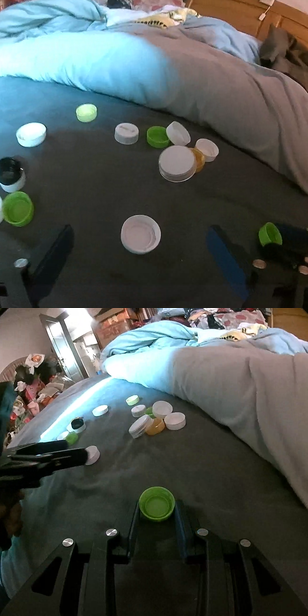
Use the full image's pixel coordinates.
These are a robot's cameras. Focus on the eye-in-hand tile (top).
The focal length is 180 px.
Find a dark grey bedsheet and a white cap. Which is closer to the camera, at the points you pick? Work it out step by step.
Dark grey bedsheet: pixel (99, 281), depth: about 10.8 cm
White cap: pixel (141, 234), depth: about 12.9 cm
Comparison: 10.8 < 12.9
Answer: dark grey bedsheet
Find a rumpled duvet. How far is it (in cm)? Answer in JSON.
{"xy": [171, 70], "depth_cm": 21.7}
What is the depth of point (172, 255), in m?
0.130
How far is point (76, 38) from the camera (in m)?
0.265
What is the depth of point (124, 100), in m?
0.283
